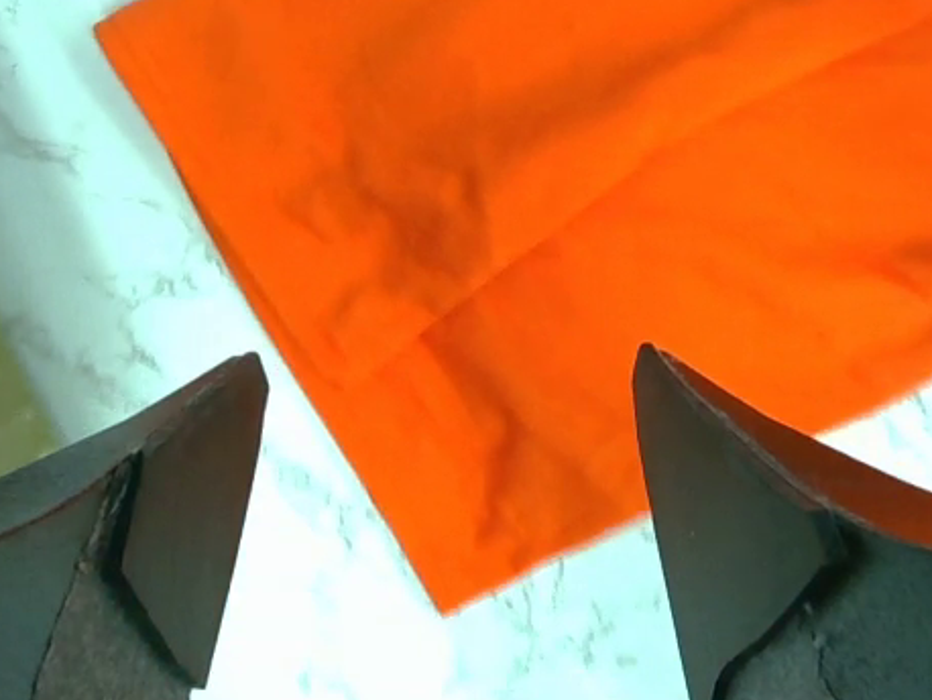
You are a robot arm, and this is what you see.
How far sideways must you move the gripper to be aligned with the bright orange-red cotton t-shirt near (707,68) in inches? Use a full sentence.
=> In the left-right direction, the bright orange-red cotton t-shirt is displaced from the claw by 3.9 inches right.
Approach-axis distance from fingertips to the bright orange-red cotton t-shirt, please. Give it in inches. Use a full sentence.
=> Ignoring sideways offset, the bright orange-red cotton t-shirt is ahead of the fingertips along the tool axis by 6.7 inches.
